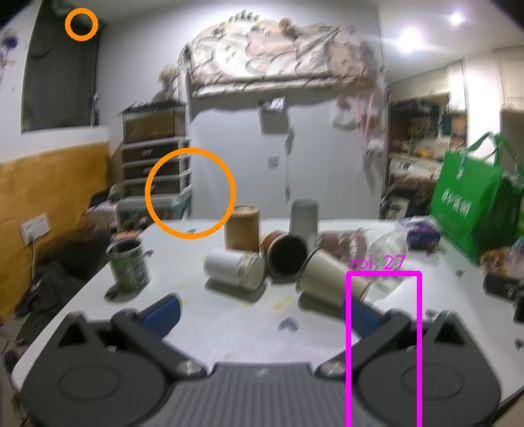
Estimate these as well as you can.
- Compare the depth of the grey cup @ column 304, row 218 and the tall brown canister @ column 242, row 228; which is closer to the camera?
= tall brown canister
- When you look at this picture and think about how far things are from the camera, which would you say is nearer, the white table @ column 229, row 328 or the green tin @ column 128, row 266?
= white table
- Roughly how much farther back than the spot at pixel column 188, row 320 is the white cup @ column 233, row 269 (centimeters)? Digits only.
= 5.4
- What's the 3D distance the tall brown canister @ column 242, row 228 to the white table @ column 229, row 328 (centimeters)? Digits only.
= 18.4
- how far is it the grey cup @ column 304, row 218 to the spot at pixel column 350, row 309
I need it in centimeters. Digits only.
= 40.9
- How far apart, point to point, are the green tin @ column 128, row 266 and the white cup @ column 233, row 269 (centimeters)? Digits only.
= 18.9
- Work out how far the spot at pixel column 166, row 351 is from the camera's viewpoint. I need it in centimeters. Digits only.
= 6.9
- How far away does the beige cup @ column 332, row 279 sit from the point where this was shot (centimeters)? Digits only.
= 34.6
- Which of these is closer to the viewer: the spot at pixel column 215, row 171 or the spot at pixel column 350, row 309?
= spot at pixel column 350, row 309
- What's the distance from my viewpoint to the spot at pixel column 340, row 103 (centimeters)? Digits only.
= 110.2
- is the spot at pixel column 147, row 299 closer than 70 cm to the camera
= Yes
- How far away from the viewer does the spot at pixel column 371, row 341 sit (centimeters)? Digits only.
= 7.2
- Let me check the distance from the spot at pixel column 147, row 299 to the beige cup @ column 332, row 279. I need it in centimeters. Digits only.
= 31.0
